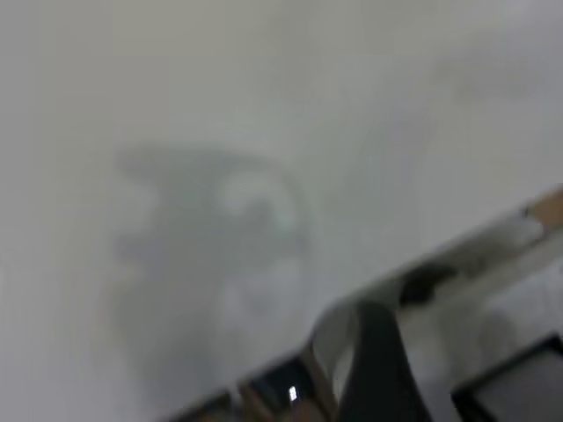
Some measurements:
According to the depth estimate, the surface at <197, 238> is 50.6 centimeters from the camera.
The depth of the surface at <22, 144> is 47.6 centimeters.
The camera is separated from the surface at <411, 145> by 52.9 centimeters.
